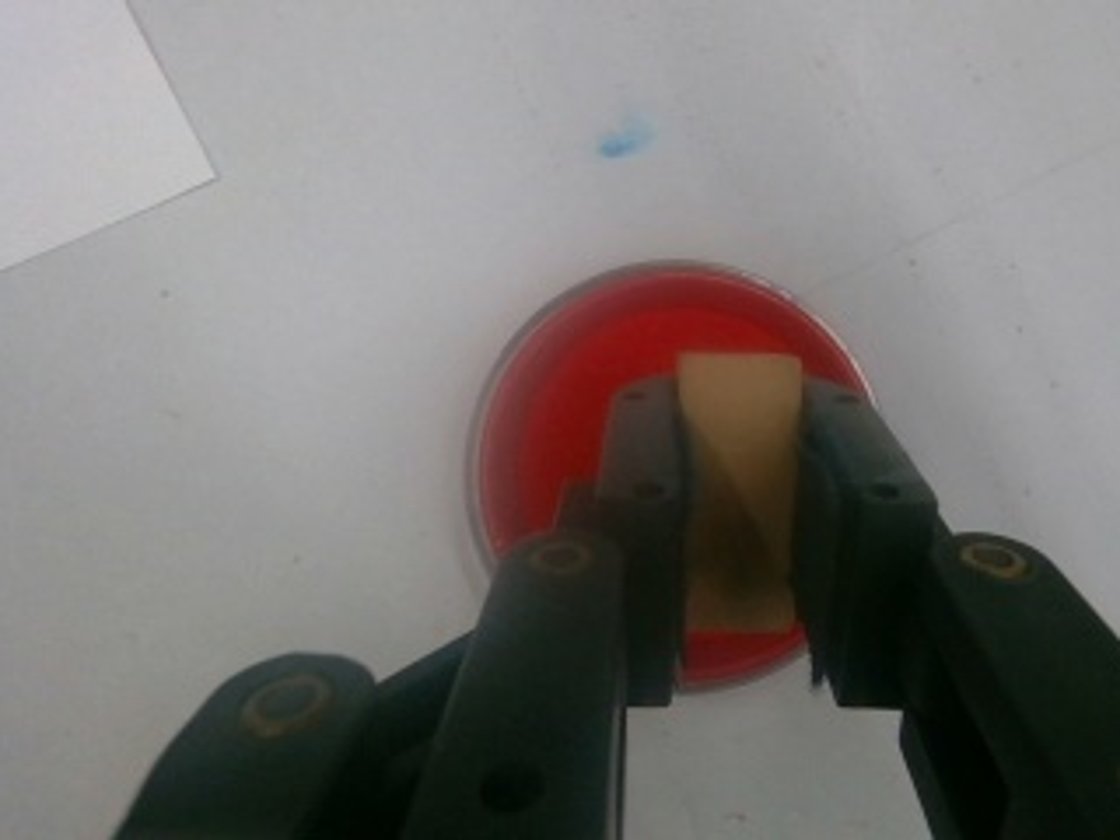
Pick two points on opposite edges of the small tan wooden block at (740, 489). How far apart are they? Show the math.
Real size ≈ 3.6 cm
Endpoints: (740, 355), (740, 628)
Size in the image = 628 - 355 = 273 px
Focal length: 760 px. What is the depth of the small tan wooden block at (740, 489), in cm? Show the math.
Depth = focal length · real size / size in the image = 760 · 3.6 / 273 = 10.0 cm
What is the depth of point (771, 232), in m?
0.164
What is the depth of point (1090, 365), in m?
0.174
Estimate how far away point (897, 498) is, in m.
0.075
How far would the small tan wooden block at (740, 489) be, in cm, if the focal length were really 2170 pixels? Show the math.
Depth = focal length · real size / size in the image = 2170 · 3.6 / 273 = 28.6 cm
